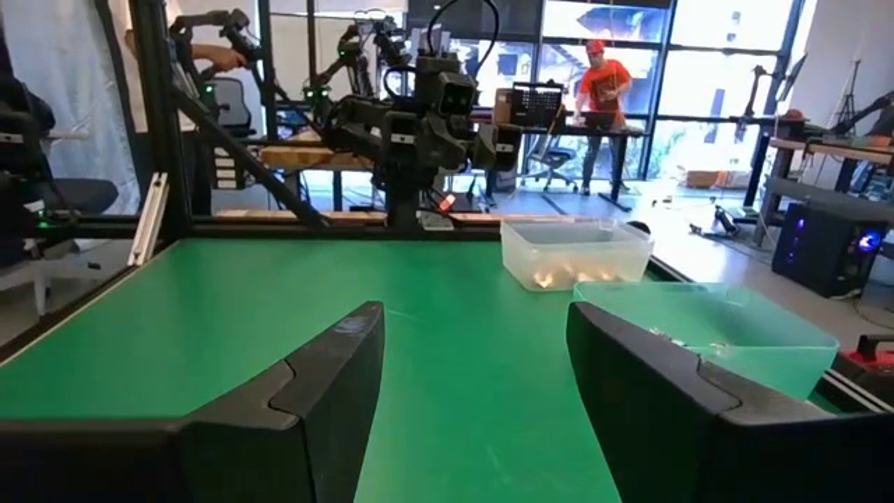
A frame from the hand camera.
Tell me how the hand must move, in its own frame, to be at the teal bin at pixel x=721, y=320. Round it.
27 centimetres right, 17 centimetres down, 31 centimetres forward

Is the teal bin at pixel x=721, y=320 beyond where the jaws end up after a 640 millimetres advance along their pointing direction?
no

